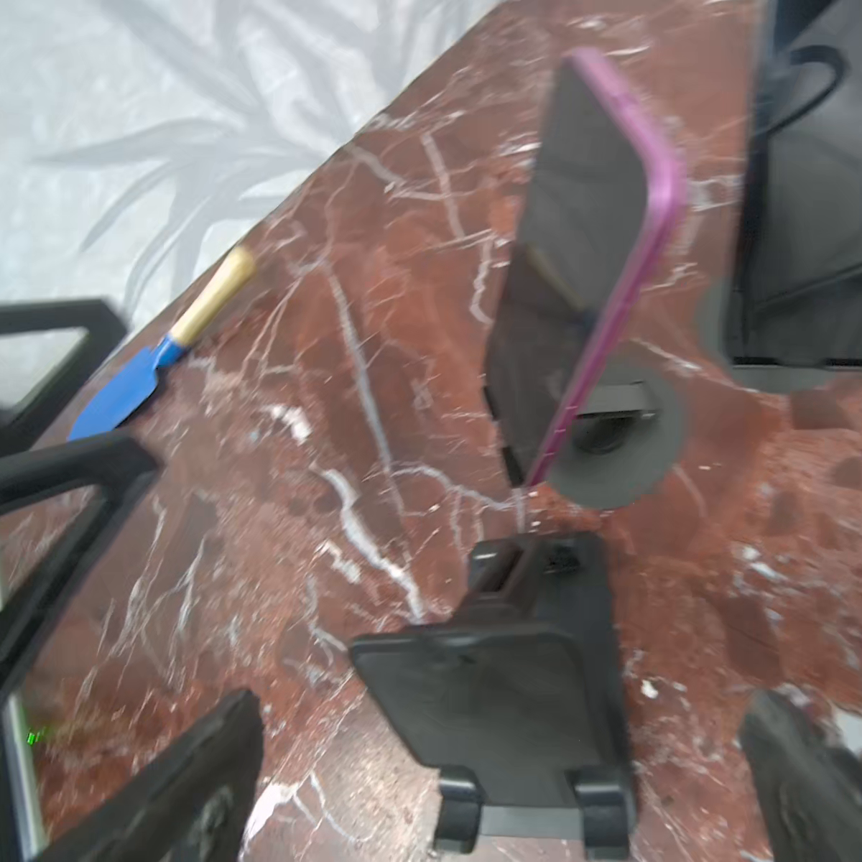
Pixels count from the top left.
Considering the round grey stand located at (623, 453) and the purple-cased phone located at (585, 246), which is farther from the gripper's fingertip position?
The round grey stand
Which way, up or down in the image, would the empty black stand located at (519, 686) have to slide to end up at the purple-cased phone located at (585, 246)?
Up
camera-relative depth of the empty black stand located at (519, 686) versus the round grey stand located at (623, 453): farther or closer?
Closer
